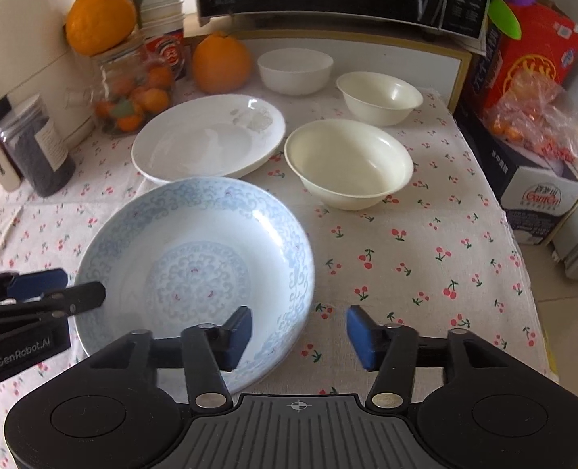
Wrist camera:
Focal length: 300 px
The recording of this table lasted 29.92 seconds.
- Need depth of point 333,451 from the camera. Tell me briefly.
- It's about 4.2 cm away.
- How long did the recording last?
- 29.92 seconds
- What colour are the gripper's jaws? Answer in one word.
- Black
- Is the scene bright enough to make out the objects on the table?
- Yes, the table is well lit and the objects on it are easy to make out.
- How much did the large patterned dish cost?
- Can't tell from the photo.
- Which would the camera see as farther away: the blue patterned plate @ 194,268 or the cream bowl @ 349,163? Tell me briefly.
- The cream bowl is further.
